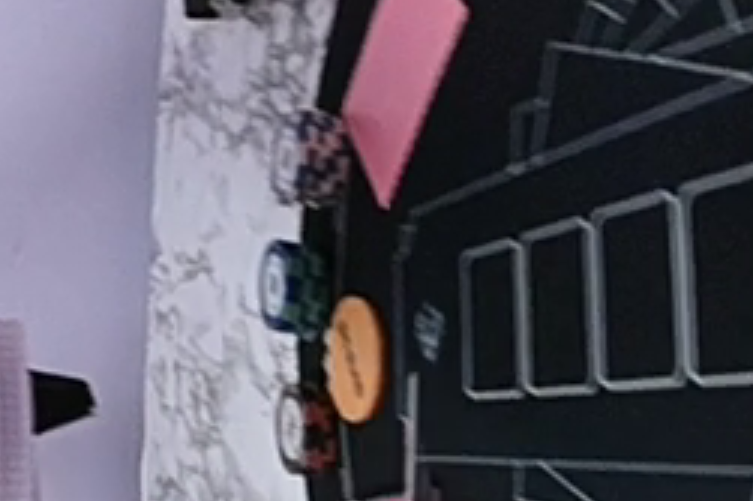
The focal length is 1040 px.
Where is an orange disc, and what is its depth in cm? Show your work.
Position in the image: (358, 340)
Edge pixels: (357, 298), (357, 421)
Apparent span = 421 − 298 = 123 px
Real span ≈ 4.8 cm
Depth = focal length × real span ÷ apparent span = 1040 × 4.8 ÷ 123 = 40.6 cm
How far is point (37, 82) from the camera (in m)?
0.780
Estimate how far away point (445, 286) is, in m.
0.347
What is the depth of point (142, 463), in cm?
88.6
